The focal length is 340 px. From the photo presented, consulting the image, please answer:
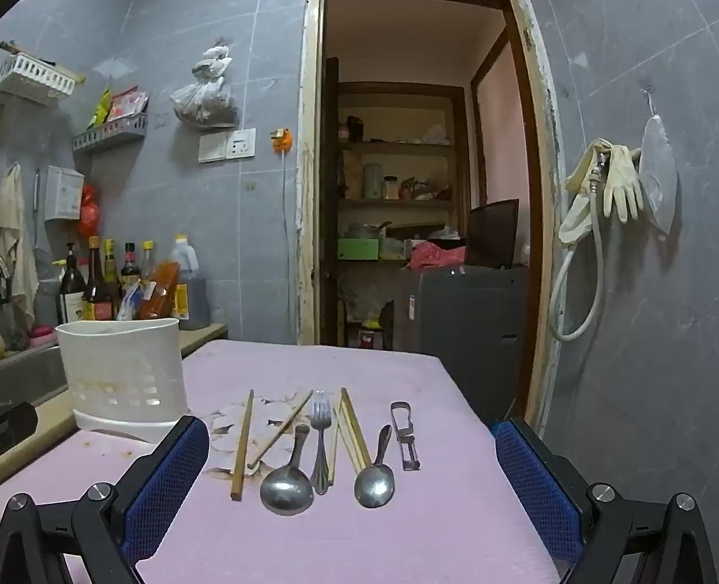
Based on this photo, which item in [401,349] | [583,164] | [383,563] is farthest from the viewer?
[401,349]

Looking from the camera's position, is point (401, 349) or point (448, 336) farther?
point (401, 349)

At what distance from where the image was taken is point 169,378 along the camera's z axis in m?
0.313

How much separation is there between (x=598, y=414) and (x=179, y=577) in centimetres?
101.6

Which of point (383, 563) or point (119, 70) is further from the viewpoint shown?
point (119, 70)

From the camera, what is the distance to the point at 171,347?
1.037 feet

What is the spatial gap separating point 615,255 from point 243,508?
0.968 m

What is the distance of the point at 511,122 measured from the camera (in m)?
1.392

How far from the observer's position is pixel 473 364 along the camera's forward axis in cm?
129.2

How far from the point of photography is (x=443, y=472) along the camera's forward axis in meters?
0.278

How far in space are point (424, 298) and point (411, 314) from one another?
15.2 centimetres

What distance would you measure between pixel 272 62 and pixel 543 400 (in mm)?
1311

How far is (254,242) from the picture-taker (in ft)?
2.908

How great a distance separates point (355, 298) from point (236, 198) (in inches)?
55.54

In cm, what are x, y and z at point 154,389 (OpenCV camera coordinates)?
(-21.7, 9.9, 30.4)

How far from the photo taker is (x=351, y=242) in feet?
6.675

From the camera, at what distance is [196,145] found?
33.56 inches

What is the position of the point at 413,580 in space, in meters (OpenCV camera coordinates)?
(0.037, 0.180, 0.158)

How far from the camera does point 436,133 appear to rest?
6.732 ft

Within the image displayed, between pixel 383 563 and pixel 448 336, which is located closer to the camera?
pixel 383 563

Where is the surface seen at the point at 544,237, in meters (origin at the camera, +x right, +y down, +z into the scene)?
(0.554, -0.174, 0.917)

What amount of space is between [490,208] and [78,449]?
1645 mm

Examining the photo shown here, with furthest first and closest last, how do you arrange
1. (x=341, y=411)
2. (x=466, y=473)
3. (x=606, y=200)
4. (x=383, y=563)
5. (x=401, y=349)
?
(x=401, y=349)
(x=606, y=200)
(x=341, y=411)
(x=466, y=473)
(x=383, y=563)
